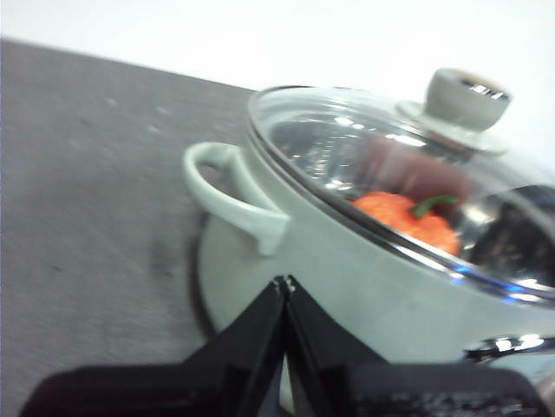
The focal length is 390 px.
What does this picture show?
A pale green pot with a clear lid sits on a dark grey surface, with an orange pumpkin-like object visible through the lid and black gripper fingers in the foreground.

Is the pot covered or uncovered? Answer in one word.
Covered

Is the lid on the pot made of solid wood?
No, the lid is clear and see-through, with a dark rim.

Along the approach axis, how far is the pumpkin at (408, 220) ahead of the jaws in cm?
14.3

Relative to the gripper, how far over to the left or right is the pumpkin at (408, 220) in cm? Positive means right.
8.8

